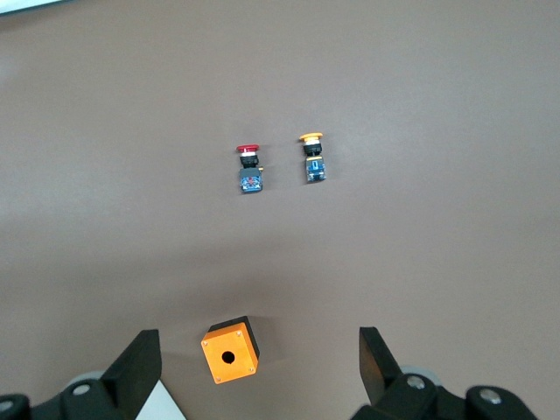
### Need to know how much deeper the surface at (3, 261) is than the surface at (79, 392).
52.3 centimetres

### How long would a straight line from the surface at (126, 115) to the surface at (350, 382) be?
62.5 centimetres

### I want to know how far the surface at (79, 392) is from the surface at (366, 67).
58.6 centimetres

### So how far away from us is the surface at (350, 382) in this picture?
61.4 centimetres

